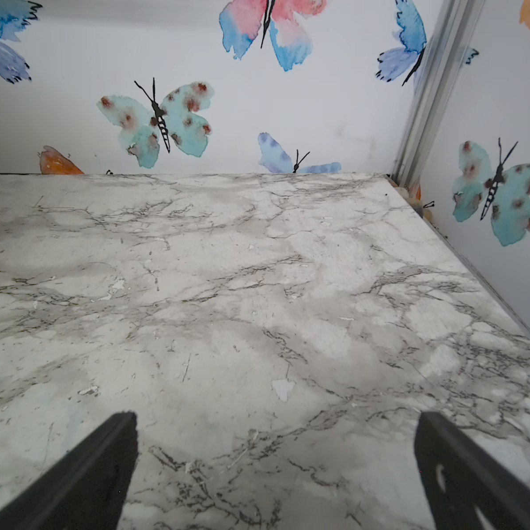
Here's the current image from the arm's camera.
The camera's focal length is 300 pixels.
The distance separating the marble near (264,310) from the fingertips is 6 inches.
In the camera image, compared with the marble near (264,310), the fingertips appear lower.
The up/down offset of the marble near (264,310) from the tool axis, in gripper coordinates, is 2 inches down.
